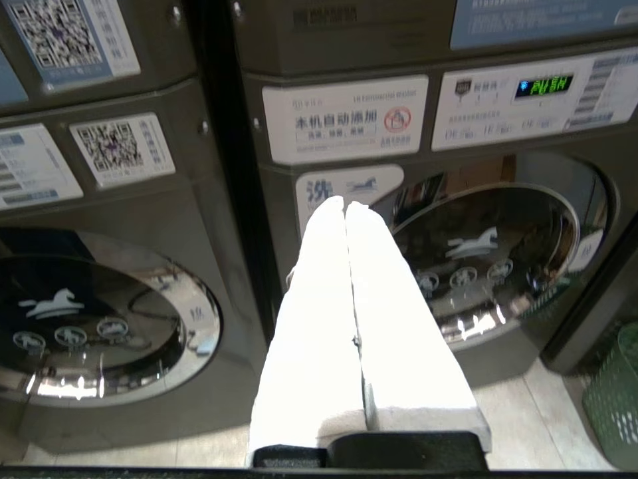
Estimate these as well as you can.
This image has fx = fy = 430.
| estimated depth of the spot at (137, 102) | 489 millimeters. |
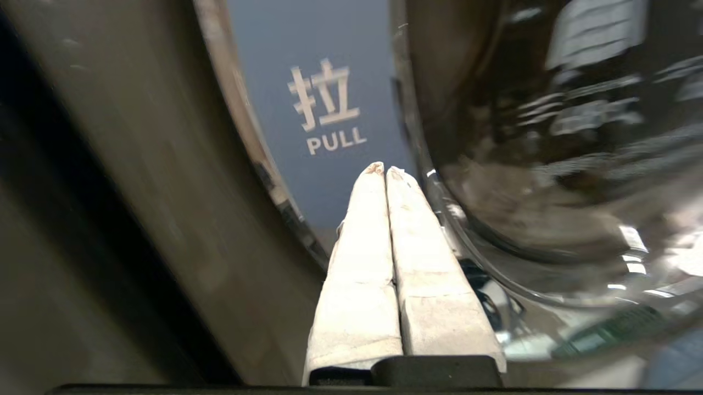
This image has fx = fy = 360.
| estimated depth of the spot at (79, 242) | 206 millimeters. |
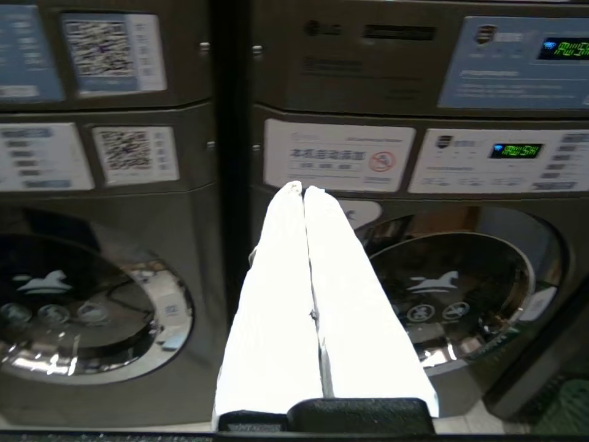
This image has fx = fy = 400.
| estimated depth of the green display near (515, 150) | 574 millimeters. |
